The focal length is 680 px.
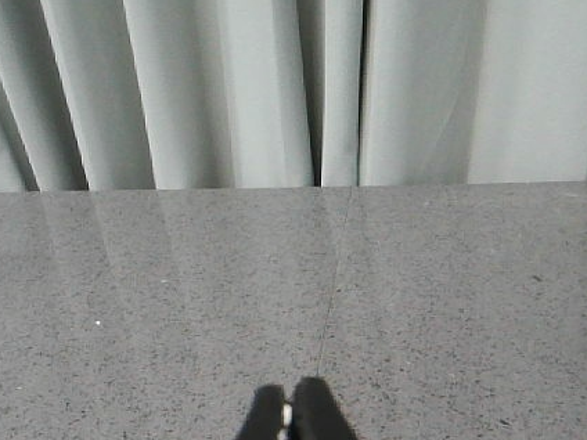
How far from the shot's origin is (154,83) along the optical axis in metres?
0.74

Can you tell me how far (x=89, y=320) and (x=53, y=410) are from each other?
107 mm

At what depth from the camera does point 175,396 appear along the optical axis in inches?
18.54

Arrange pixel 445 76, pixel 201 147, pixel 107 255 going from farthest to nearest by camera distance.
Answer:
pixel 201 147, pixel 445 76, pixel 107 255

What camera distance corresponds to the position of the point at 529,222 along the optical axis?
64.7 centimetres

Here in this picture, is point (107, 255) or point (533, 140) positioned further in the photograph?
point (533, 140)

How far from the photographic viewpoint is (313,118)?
0.75 metres

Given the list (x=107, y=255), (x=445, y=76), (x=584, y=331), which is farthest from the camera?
(x=445, y=76)

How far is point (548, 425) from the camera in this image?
0.42 metres

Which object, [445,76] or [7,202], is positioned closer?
[445,76]

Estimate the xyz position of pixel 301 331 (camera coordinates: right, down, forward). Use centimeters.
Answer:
(0.6, 8.7, 52.6)

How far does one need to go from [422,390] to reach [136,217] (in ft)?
1.30

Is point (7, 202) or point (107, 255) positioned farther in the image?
point (7, 202)

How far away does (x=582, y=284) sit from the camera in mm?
550

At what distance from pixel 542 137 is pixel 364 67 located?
0.20m

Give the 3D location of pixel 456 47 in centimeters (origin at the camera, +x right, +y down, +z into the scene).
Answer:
(16.4, -17.3, 69.9)

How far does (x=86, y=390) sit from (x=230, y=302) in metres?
0.14

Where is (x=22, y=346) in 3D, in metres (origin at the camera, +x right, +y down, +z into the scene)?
(-0.215, 0.101, 0.540)

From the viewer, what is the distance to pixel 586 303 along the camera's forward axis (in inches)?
20.73

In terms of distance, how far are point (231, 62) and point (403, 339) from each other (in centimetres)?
36.5

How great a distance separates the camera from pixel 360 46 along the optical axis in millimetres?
690

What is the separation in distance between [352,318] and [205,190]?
1.009 feet

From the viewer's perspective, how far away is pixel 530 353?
0.48 metres
